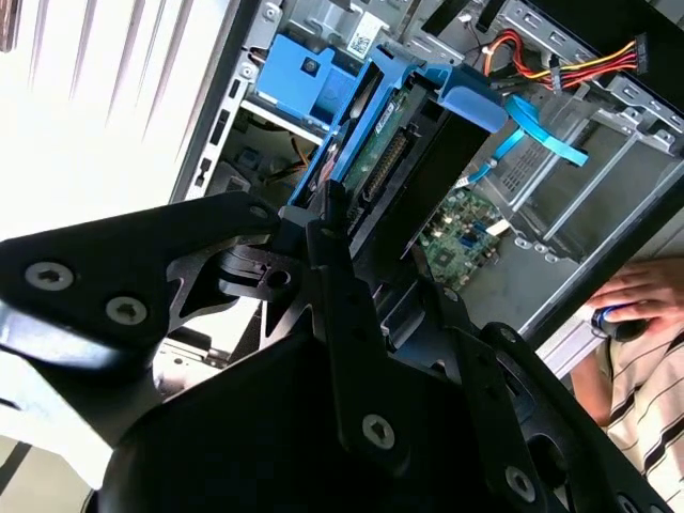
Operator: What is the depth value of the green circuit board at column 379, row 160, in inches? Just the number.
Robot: 5.6
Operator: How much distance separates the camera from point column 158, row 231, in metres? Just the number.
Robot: 0.088
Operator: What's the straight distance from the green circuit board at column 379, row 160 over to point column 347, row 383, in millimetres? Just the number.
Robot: 89
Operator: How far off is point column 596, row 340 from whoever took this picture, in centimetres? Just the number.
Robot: 63.5
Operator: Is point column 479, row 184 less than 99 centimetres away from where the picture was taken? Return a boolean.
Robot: True
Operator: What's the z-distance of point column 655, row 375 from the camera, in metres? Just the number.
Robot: 0.700
